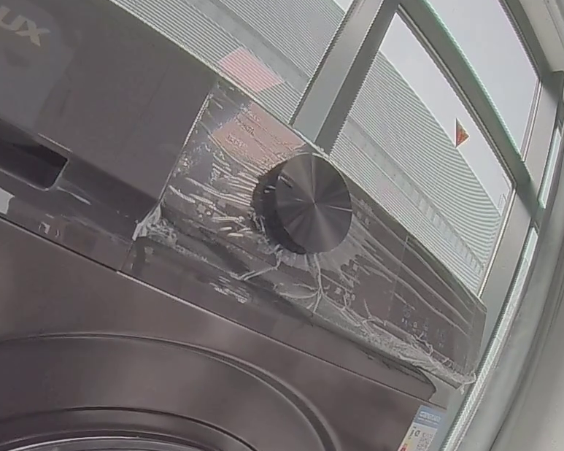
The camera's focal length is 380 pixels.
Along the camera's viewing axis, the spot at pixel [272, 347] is 8.9 inches out.
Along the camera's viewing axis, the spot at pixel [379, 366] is 11.1 inches out.
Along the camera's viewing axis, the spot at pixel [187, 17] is 38.7 inches out.
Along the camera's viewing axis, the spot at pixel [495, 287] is 76.5 inches out.
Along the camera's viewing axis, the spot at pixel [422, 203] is 61.7 inches out.
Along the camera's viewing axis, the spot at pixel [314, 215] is 8.7 inches out.
